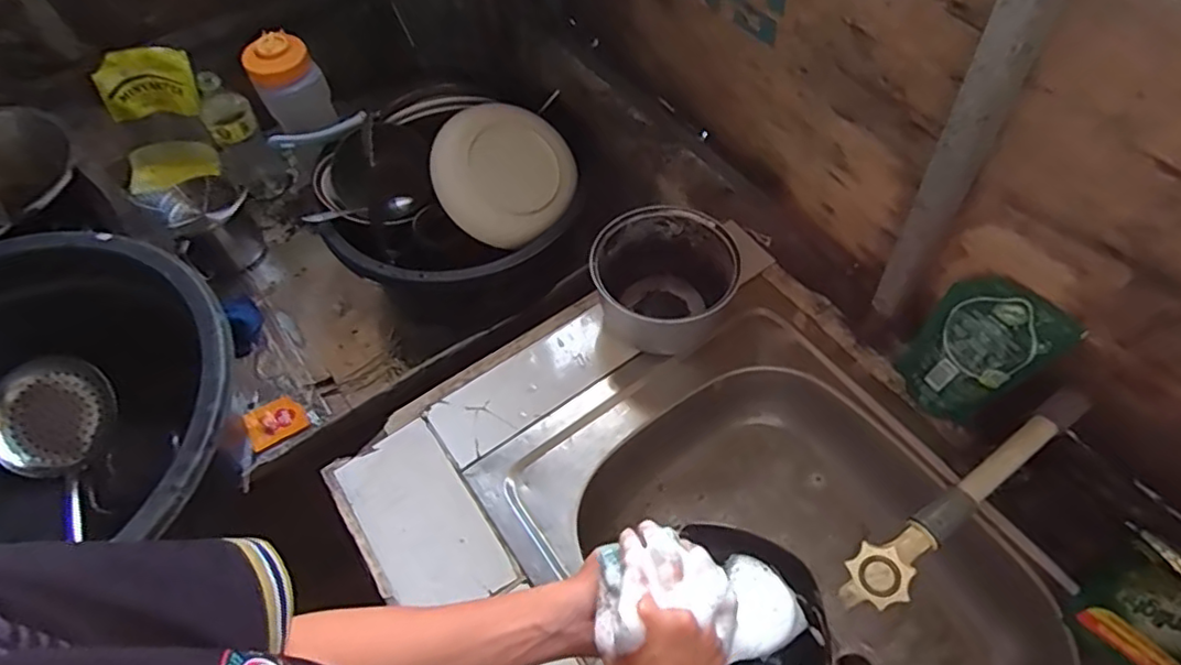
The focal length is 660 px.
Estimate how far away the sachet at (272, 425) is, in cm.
98.3
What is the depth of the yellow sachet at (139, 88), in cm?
118.0
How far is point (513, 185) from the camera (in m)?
0.915
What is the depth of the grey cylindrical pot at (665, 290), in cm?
82.4
